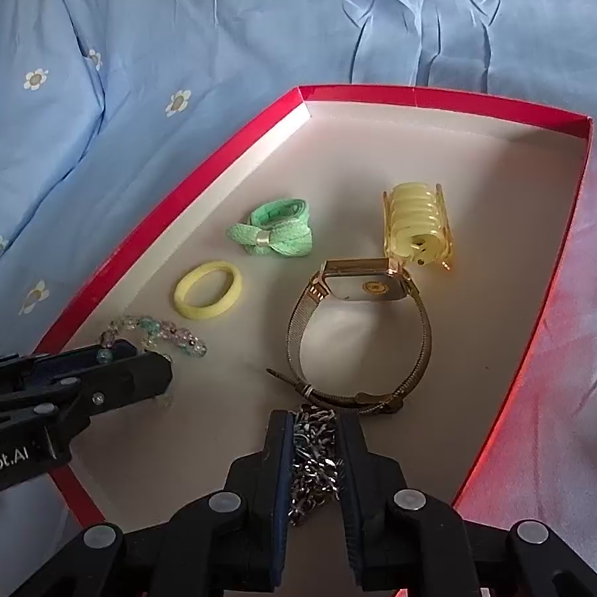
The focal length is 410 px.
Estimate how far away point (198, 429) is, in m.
0.162
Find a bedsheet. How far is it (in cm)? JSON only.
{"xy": [51, 93], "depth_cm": 53.2}
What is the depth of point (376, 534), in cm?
7.2
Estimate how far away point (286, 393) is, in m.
0.158
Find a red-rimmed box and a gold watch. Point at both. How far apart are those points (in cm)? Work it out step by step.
Red-rimmed box: at (508, 162), depth ≈ 19.1 cm
Gold watch: at (375, 279), depth ≈ 15.7 cm
Offset in the image plane ≈ 10.8 cm
Depth offset = 19.1 - 15.7 = 3.4 cm
Total distance = √(offset in the image plane² + depth offset²) = √(10.8² + 3.4²) = 11.3 cm
